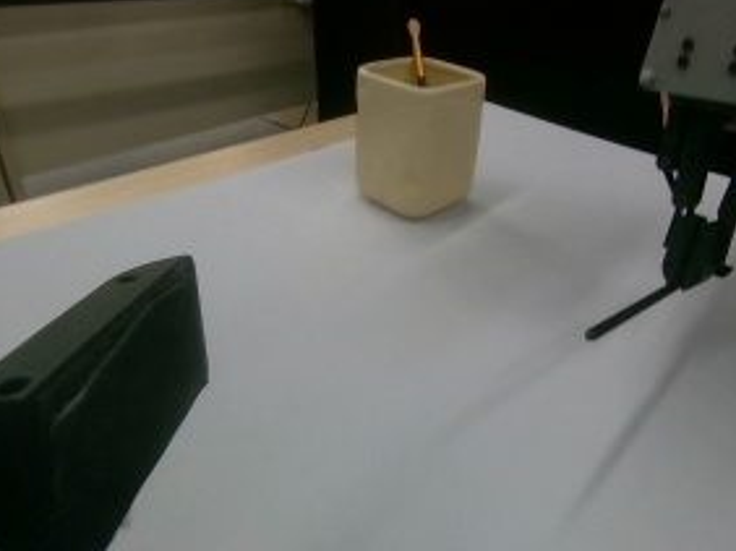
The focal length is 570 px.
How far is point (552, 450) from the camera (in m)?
0.28
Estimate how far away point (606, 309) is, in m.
0.38
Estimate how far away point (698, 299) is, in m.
0.40
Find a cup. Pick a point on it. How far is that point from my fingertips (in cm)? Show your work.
Where the fingertips would meet: at (467, 270), depth ≈ 11.2 cm
Cup: at (416, 139), depth ≈ 42.1 cm
Ahead = object depth - fingertip depth = 42.1 - 11.2 = 30.9 cm
Right of the fingertips ≈ -0.9 cm
Down from the fingertips ≈ -7.9 cm
Straight-line distance = √(ahead² + right² + down²) = √(30.9² + (-0.9)² + (-7.9)²) = 31.9 cm
